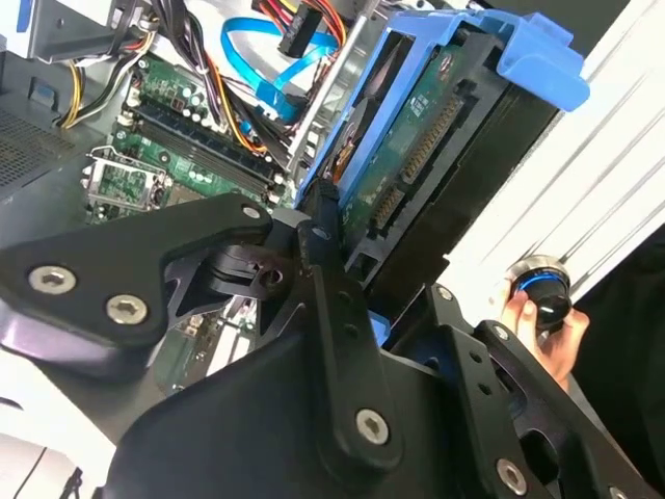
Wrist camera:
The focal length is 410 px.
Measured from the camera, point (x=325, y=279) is 9.3 cm away.
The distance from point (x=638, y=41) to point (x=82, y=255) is 45.8 cm.
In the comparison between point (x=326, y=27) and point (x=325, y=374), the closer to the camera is point (x=325, y=374).
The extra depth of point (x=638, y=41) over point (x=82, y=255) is 28.5 cm.
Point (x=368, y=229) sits 11.9 cm from the camera.
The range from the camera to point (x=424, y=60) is 12.2 cm.
